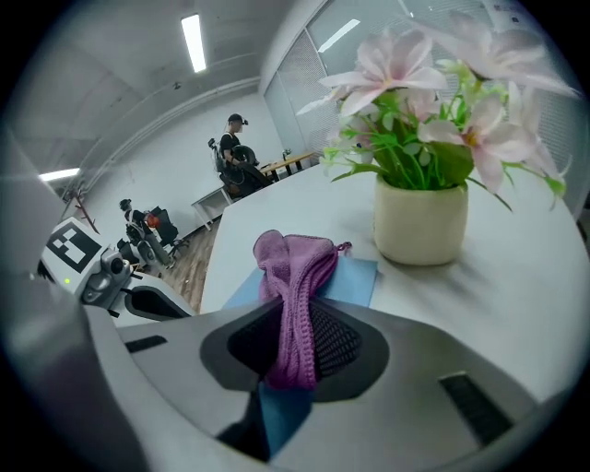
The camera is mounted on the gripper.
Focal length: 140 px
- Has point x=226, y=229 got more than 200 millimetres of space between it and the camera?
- yep
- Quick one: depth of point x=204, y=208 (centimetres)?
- 324.6 centimetres
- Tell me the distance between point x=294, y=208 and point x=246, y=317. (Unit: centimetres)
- 29.0 centimetres
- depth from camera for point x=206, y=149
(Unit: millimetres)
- 2780 millimetres
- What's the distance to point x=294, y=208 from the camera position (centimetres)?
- 33.9 centimetres
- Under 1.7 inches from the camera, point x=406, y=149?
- nope
